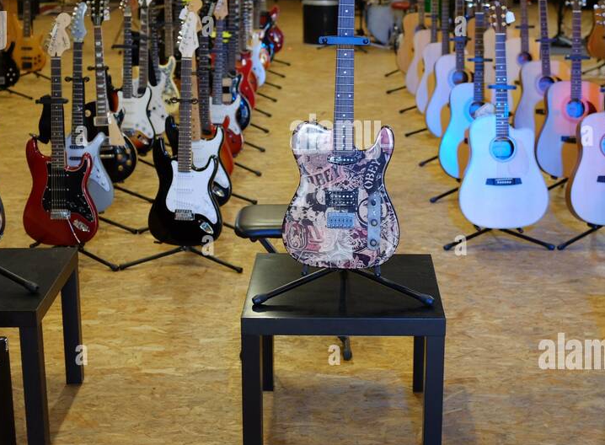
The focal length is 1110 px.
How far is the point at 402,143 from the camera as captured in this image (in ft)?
23.7

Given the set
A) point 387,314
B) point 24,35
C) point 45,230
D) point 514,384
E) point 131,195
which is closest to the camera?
point 387,314

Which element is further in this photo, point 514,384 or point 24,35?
point 24,35

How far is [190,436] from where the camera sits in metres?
3.39

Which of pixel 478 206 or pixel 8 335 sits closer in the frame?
pixel 8 335

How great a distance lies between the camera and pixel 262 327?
119 inches

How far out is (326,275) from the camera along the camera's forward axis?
331cm

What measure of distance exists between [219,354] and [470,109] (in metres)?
2.30

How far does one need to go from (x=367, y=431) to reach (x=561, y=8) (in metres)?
7.96

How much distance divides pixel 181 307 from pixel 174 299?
0.29 feet

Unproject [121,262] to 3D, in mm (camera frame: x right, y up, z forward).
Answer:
(-803, -177, 4971)

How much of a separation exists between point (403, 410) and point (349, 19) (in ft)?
4.14

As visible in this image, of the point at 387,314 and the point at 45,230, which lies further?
the point at 45,230

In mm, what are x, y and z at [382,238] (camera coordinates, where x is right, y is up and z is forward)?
(229, -47, 3157)

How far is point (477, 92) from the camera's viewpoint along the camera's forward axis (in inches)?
221

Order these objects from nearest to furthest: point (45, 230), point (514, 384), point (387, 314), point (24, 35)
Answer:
point (387, 314), point (514, 384), point (45, 230), point (24, 35)

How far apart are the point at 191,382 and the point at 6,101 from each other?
17.9ft

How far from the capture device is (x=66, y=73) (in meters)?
9.86

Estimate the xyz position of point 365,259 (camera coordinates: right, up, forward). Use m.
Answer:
(0.18, -0.10, 3.16)

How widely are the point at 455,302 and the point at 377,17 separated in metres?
7.23

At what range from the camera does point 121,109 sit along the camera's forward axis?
6191 mm

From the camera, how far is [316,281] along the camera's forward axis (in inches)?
130

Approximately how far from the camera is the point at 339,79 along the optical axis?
3245mm
